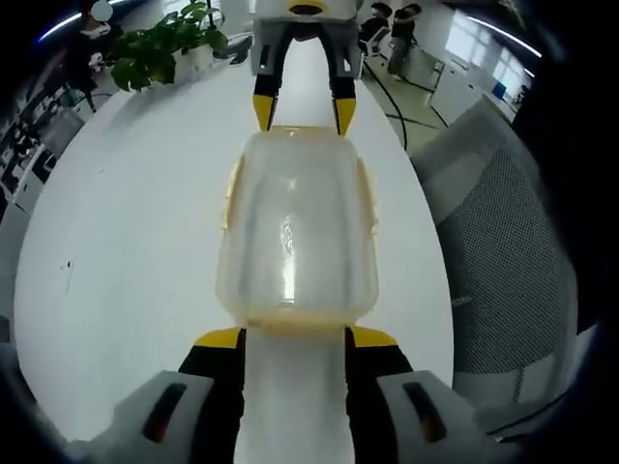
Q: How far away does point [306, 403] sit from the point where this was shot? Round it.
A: 14 centimetres.
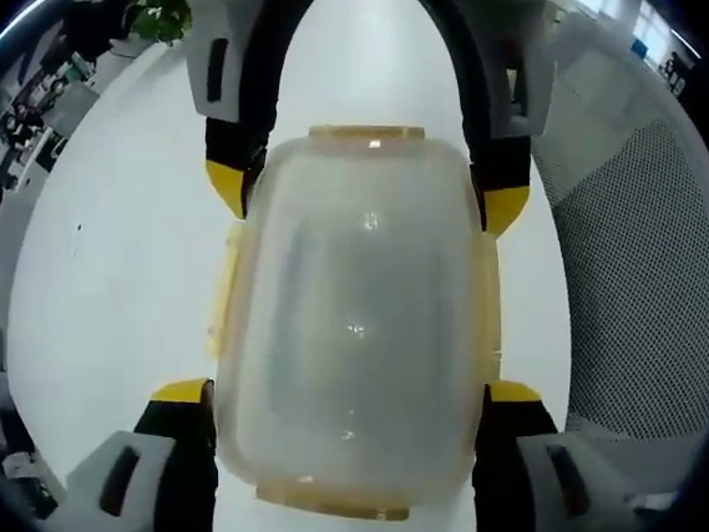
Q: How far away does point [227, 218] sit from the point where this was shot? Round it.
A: 20 centimetres.
